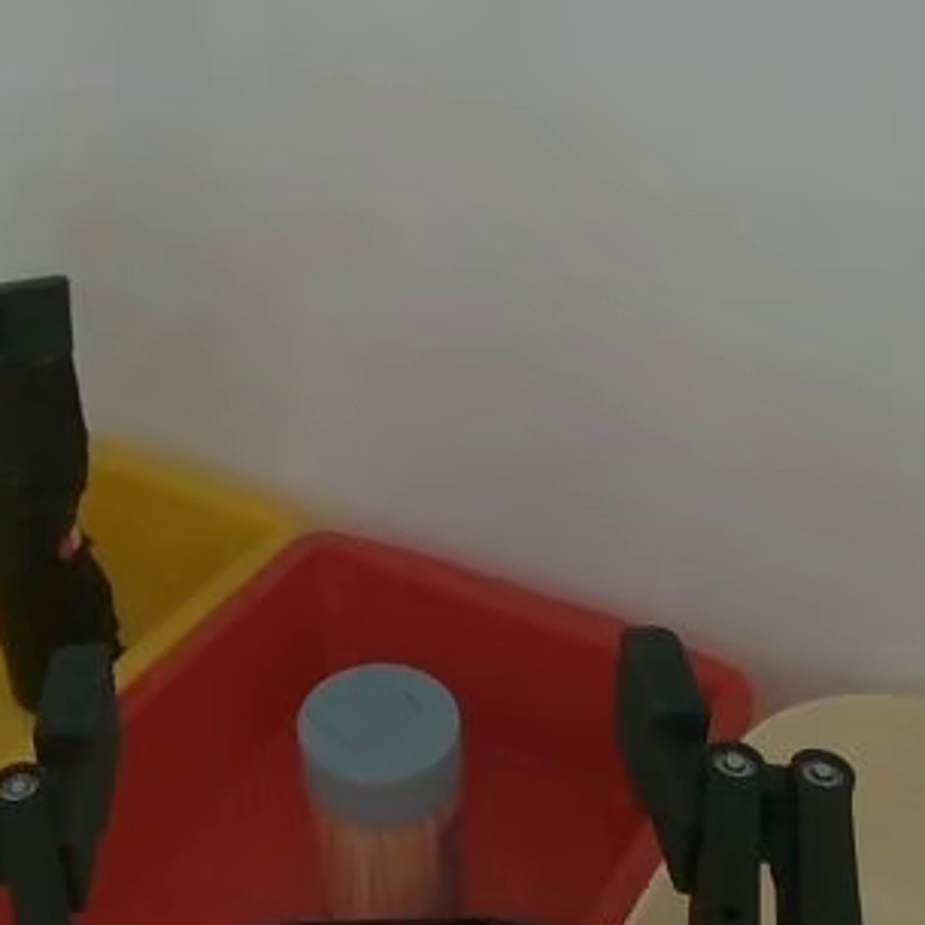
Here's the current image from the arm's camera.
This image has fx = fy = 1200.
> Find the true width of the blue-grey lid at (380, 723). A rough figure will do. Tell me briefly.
Maybe 5 cm.
